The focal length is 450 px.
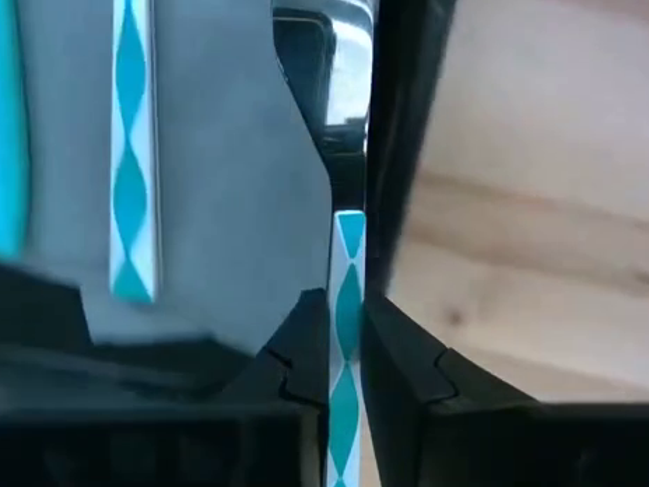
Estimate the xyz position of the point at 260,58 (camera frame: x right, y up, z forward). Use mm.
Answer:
(-19, 54, 132)

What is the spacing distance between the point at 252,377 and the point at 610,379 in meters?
0.16

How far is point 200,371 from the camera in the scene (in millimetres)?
171

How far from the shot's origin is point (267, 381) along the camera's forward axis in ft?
0.21

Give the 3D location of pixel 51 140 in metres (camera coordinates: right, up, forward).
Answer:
(-0.088, 0.033, 0.142)

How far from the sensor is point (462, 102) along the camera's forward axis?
14.0cm

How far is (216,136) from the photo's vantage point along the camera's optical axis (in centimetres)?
14.0

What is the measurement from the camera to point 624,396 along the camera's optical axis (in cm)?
17.5

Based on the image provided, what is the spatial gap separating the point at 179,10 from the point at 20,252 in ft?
0.31

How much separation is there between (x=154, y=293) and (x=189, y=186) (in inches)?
1.52

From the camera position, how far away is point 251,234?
0.15m

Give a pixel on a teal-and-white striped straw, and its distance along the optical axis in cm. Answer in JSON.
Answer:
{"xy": [346, 290], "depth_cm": 10.3}

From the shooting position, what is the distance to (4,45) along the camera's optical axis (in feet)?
0.43

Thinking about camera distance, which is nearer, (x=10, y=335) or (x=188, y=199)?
(x=188, y=199)

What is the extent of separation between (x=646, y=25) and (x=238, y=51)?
0.383 feet

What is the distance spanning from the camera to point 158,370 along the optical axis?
0.17 m

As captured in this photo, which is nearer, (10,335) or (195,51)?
(195,51)

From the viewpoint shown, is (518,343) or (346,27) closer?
(346,27)
